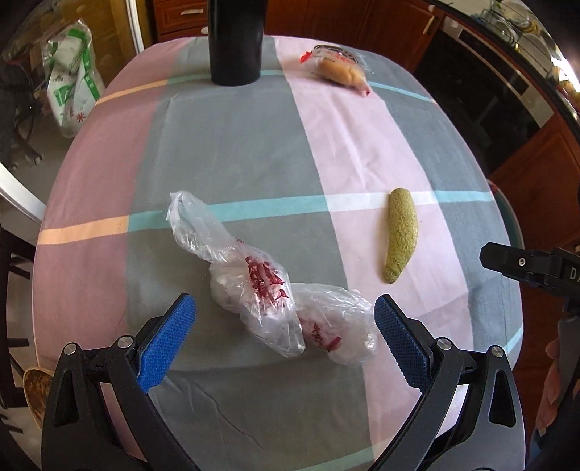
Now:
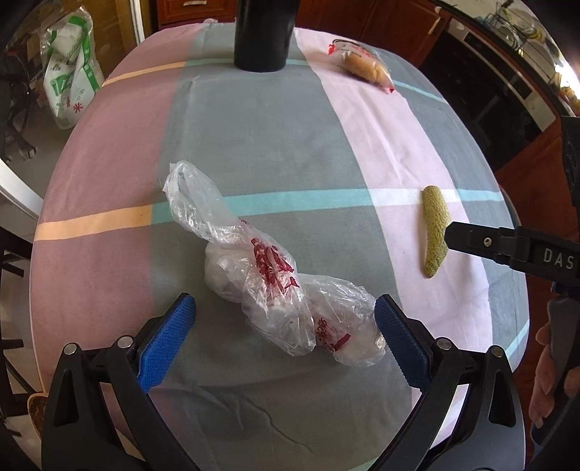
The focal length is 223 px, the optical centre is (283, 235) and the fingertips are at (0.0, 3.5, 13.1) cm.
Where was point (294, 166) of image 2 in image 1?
[251, 177]
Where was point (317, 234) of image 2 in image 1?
[265, 241]
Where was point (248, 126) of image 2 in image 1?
[215, 141]
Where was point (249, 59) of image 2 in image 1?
[223, 74]
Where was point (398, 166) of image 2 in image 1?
[363, 170]
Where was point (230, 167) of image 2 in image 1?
[194, 182]
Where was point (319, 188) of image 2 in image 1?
[273, 197]
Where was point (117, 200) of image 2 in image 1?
[104, 210]
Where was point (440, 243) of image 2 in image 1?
[402, 248]
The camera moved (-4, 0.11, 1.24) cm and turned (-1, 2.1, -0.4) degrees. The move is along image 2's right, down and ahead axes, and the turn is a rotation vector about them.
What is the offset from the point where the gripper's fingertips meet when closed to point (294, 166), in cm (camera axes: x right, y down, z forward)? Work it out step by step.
Same point in image 1: (251, 177)
Lens distortion: small
Corrected for the turn = (251, 177) rotated by (1, -2.1, 0.4) degrees = (243, 172)
Disparity in x = 243 - 294 = -51 px
Pixels from centre = 243 - 283 = -40 px
Depth = (focal length * move right - pixels from centre * move ahead) / disparity = (223 * (-4) - (-40) * 1.24) / (-51) = (-892 - (-49.6)) / (-51) = -842.4 / (-51) = 16.5 cm
Right of the camera ≈ 0.8 cm
Down from the camera ≈ -5.3 cm
Offset = (right, down, depth) - fingertips = (0.8, -5.3, 16.5) - (0.0, 3.5, 13.1) = (0.8, -8.8, 3.4) cm
Would closing now pinch that exact spot? no
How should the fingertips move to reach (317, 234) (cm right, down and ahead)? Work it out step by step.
Same point in image 1: (265, 241)
Lens distortion: small
Corrected for the turn = (265, 241) rotated by (1, -2.1, 0.4) degrees = (257, 237)
Disparity in x = 257 - 317 = -60 px
Pixels from centre = 257 - 283 = -26 px
Depth = (focal length * move right - pixels from centre * move ahead) / disparity = (223 * (-4) - (-26) * 1.24) / (-60) = (-892 - (-32.24)) / (-60) = -859.76 / (-60) = 14.3 cm
Right of the camera = (x - centre x) * depth / focal length = (317 - 283) * 14.3 / 223 = 2.2 cm
Down from the camera = (y - centre y) * depth / focal length = (234 - 235) * 14.3 / 223 = -0.1 cm
Offset = (right, down, depth) - fingertips = (2.2, -0.1, 14.3) - (0.0, 3.5, 13.1) = (2.2, -3.6, 1.2) cm
Would closing now pinch that exact spot? no
